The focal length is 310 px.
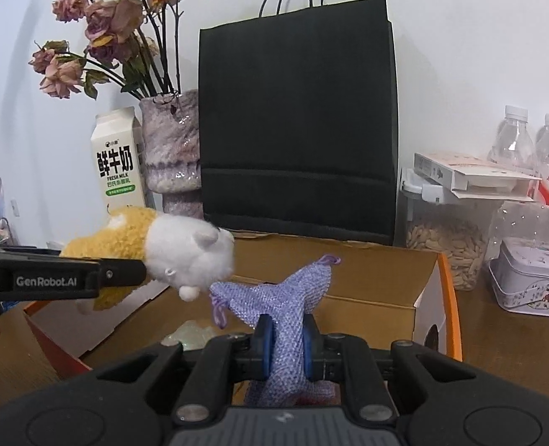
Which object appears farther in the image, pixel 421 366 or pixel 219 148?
pixel 219 148

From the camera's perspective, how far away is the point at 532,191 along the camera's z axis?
11.13 inches

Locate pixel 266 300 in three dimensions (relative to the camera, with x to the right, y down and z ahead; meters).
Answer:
(-0.004, 0.037, 0.146)

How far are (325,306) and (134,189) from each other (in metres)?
0.330

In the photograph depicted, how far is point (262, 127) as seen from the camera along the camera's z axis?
0.360 meters

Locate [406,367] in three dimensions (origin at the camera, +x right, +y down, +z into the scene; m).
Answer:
(0.034, 0.037, 0.070)

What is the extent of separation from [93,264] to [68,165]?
833 mm

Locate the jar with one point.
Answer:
(444,248)

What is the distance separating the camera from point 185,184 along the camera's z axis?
429mm

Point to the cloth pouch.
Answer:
(281, 302)

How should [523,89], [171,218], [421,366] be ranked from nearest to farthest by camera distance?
1. [421,366]
2. [171,218]
3. [523,89]

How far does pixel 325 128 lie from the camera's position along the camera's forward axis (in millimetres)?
324

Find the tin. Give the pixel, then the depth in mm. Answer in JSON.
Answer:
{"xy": [534, 277], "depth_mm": 240}

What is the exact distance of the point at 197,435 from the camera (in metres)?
0.046

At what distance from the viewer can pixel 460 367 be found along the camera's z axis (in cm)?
6.4

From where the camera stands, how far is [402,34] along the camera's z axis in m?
0.340

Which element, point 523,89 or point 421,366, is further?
point 523,89

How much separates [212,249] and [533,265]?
0.315m

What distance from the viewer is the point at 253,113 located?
35.9 centimetres

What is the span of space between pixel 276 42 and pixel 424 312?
326 mm
